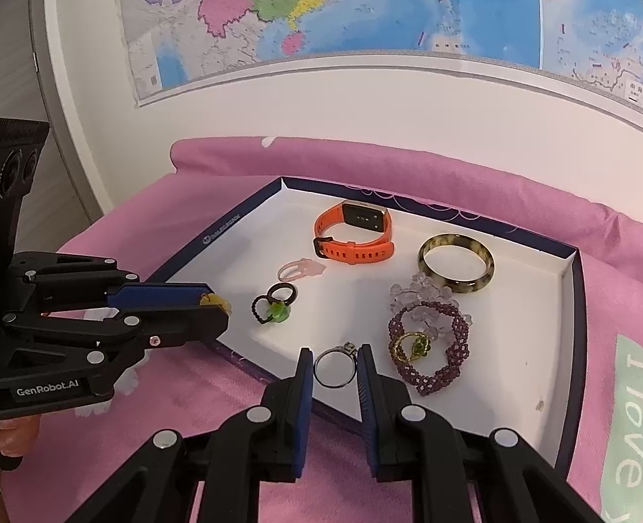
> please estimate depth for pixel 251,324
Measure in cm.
Approx. 20.9 centimetres.
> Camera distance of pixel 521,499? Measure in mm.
Approx. 39 millimetres.
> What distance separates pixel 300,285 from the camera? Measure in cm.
Approx. 23.1 centimetres.
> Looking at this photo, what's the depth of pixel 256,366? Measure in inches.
Approx. 5.9 inches.
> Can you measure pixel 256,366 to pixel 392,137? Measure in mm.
Approx. 283 millimetres.
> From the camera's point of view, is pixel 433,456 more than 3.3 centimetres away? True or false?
True.
